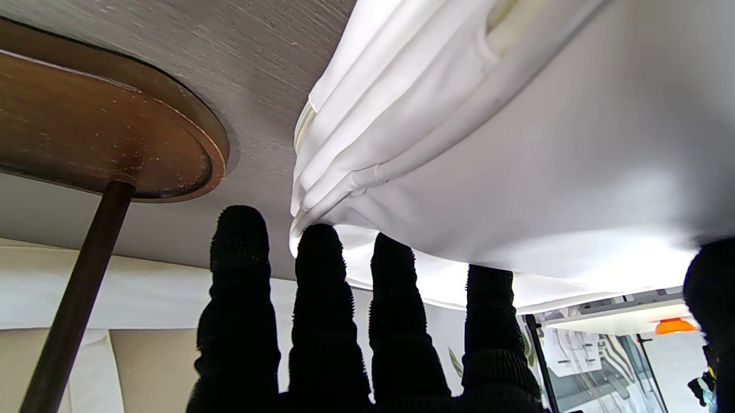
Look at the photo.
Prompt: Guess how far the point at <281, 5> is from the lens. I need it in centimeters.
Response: 12.6 centimeters.

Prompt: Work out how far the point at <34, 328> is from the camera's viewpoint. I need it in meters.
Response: 0.311 meters.

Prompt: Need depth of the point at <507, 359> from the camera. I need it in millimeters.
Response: 93 millimeters.

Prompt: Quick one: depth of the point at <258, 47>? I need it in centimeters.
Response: 14.3 centimeters.

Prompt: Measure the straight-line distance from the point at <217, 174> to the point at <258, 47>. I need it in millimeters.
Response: 91 millimeters.

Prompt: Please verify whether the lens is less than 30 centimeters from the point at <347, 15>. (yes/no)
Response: Yes.

